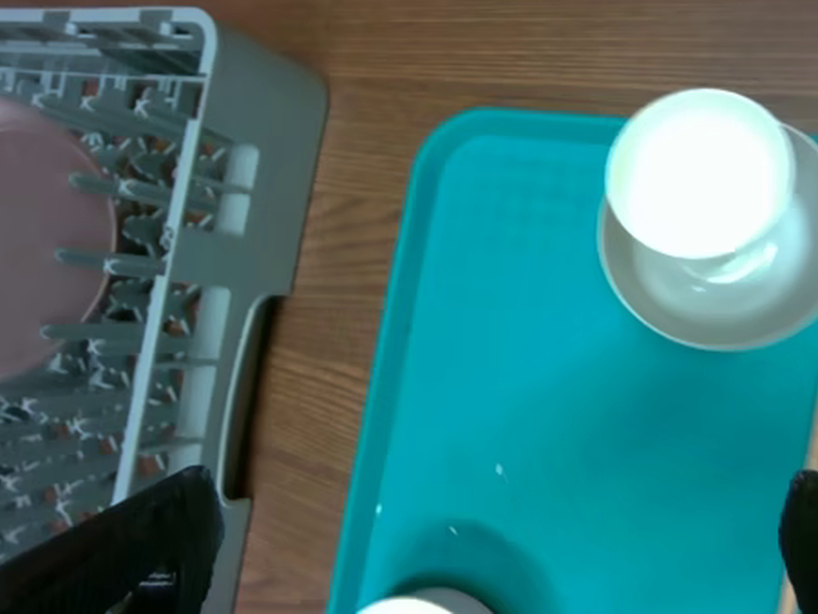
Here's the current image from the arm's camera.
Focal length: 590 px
Q1. If the grey dish rack located at (203, 259) were shoved to the left across the picture, would it head toward the edge or the middle?
A1. The edge.

Q2. Which vertical rule-of-thirds line is the grey dish rack located at (203, 259) farther from: right or left?
A2. Right.

Q3. If the camera were level and pointing due south, would the teal tray located at (581, 450) be toward the east or west?
A3. West.

